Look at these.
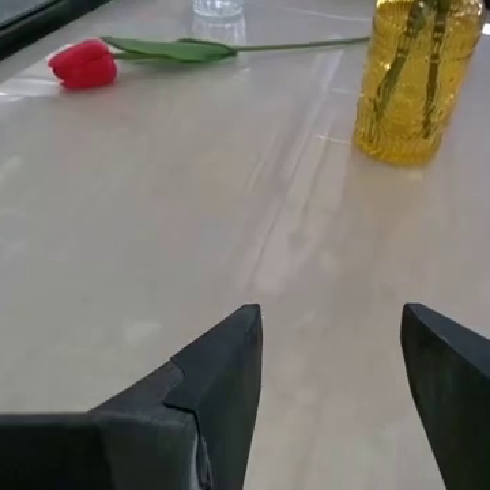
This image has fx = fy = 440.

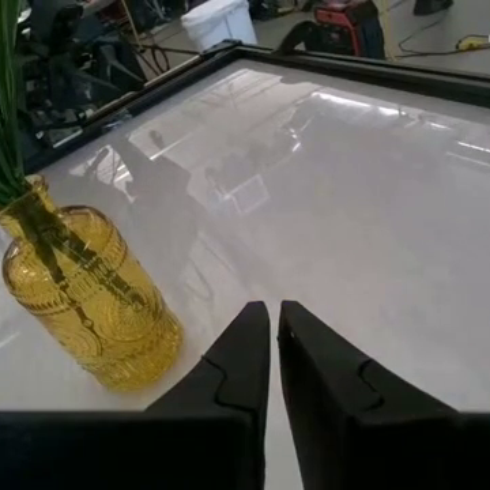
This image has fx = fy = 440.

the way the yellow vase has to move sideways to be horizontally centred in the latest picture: right.
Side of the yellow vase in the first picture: right.
